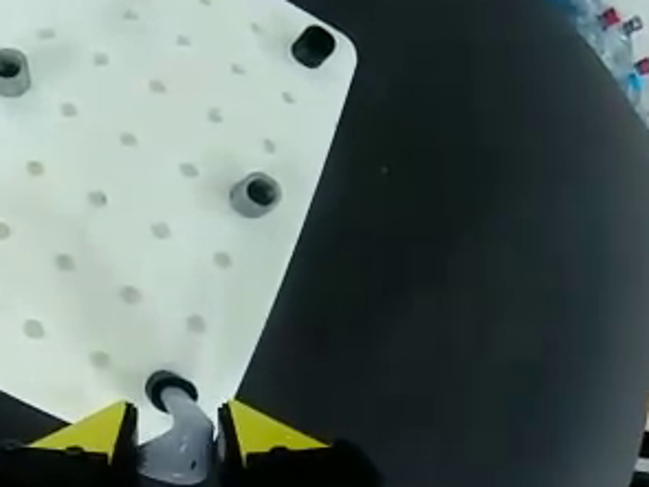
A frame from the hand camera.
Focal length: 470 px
As seen in the photo, which lies farther from the camera: the black peg seen at (170, 380) or the pale earbud seen at (174, 448)?
It would be the black peg.
Seen from the camera, which is farther off, point (452, 67) or the board seen at (71, 166)?
The farther one is point (452, 67).
Which one's nearer, point (467, 285) or point (511, 58)?
Point (467, 285) is closest.
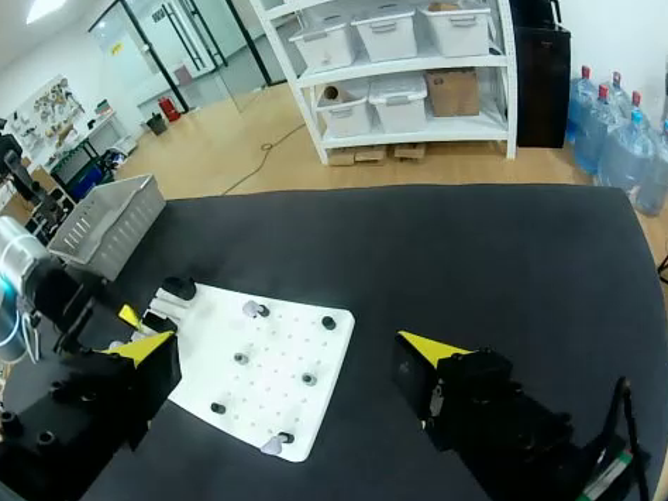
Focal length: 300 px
As seen in the photo, which lies farther from the camera: point (455, 71) or the grey box seen at (120, 216)?
It would be point (455, 71).
Seen from the camera, which is farther off, point (551, 206) or point (420, 50)?
The farther one is point (420, 50).
Which one's nearer, point (361, 417) or point (206, 179)?
Point (361, 417) is closest.
